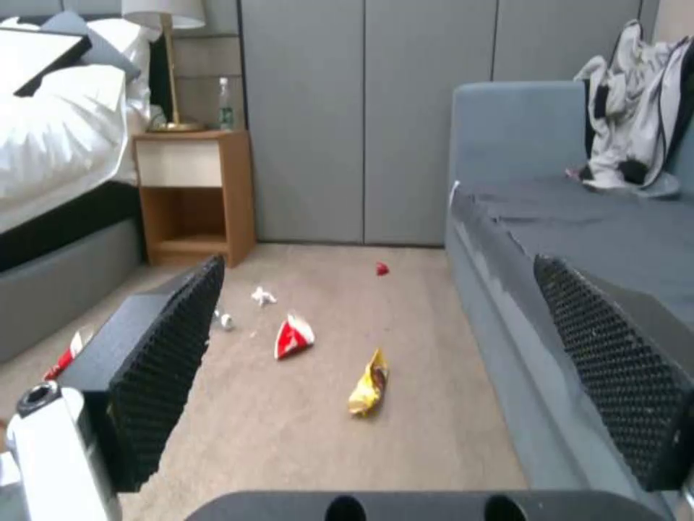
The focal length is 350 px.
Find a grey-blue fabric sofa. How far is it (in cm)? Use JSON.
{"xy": [578, 232], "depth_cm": 75.6}
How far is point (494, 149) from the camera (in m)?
1.401
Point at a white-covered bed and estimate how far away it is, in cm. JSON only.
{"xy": [57, 137], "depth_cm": 105.7}
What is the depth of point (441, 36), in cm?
144.9
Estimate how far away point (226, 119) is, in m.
1.568
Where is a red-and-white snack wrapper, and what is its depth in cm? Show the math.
Location: (293, 336)
Endpoints: (276, 341), (310, 325)
Apparent size = sqrt((310 - 276)**2 + (341 - 325)**2) = 38 px
Actual size ~ 10.5 cm
Depth = focal length * actual size / apparent size = 350 * 10.5 / 38 = 96.7 cm
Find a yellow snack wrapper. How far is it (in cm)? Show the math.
Location: (369, 383)
Endpoints: (359, 379), (384, 393)
Apparent size = sqrt((384 - 359)**2 + (393 - 379)**2) = 29 px
Actual size ~ 6.3 cm
Depth = focal length * actual size / apparent size = 350 * 6.3 / 29 = 76.0 cm
